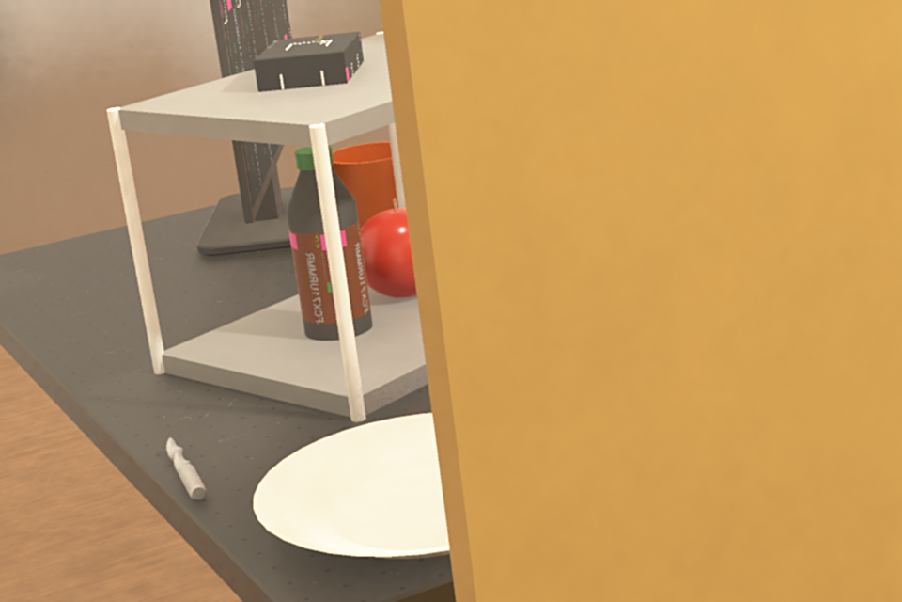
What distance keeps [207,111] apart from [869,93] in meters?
0.659

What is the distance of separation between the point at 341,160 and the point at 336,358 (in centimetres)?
36.6

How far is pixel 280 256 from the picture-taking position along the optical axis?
168.2 cm

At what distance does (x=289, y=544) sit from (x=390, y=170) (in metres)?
0.598

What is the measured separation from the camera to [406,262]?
1413 millimetres

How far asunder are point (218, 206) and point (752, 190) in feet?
4.012

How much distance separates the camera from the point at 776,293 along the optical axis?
0.725 m

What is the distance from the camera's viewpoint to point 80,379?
4.586 ft

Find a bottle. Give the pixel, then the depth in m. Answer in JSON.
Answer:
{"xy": [317, 255], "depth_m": 1.345}

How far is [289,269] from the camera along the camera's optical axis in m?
1.634

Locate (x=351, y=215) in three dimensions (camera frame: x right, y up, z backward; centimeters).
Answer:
(-7.9, 6.8, -135.0)

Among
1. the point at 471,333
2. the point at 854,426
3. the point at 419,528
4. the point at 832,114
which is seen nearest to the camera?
the point at 471,333

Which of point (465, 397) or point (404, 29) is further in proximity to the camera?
point (465, 397)

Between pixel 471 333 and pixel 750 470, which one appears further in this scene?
pixel 750 470

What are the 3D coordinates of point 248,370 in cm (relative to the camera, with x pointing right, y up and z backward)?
(-15.9, -5.4, -132.4)

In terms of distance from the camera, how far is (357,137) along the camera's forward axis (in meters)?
4.574

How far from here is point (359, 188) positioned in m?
1.588

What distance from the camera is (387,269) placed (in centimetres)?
141.6
